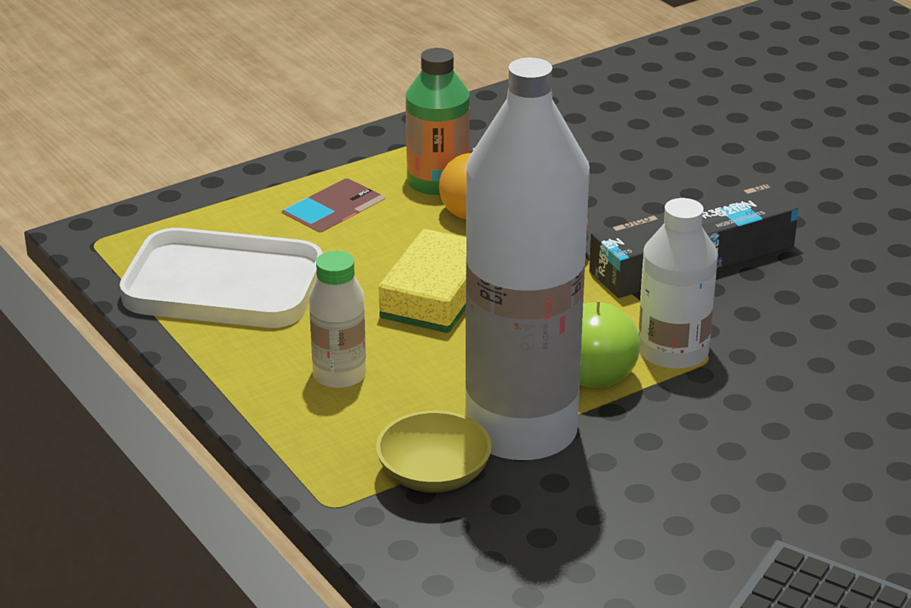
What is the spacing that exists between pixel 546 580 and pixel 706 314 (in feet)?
0.994

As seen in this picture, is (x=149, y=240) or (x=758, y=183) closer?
(x=149, y=240)

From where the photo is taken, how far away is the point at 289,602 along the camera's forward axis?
64.6 cm

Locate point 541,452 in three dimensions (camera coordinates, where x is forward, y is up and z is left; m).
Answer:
(1.460, -0.113, -0.065)

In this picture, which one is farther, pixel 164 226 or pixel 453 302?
pixel 164 226

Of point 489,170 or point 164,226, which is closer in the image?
point 489,170

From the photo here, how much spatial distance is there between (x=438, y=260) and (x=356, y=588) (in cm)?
37.7

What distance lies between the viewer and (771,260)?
5.577 ft

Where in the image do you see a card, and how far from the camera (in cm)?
[333, 205], 177.5 cm

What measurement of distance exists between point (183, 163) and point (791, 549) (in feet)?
6.528

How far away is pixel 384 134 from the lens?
1892 millimetres

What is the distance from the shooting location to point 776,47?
2.054 m

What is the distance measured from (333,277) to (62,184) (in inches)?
68.12

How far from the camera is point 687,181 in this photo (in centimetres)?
181.6

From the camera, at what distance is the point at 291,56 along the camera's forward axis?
11.506ft

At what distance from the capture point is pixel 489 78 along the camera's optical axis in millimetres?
3434

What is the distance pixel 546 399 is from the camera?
1434 mm

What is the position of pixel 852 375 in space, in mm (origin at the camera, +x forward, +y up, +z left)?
(1555, -58, -323)
